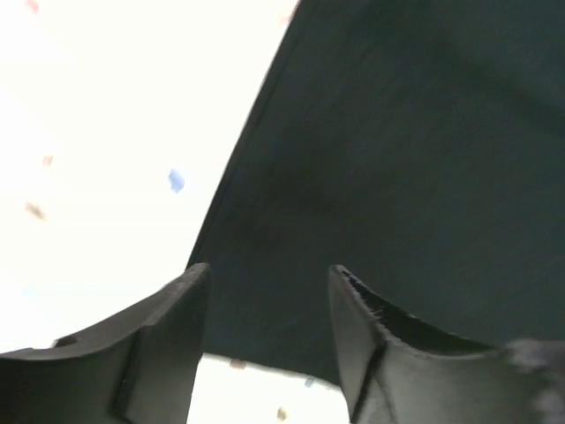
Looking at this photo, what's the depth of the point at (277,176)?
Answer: 0.216 meters.
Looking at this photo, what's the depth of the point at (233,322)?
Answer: 0.243 meters.
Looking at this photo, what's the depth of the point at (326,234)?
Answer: 0.231 meters.
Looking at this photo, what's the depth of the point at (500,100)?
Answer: 0.216 meters.
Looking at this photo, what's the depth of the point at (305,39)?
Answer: 0.196 meters.
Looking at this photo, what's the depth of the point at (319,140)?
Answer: 0.212 meters.
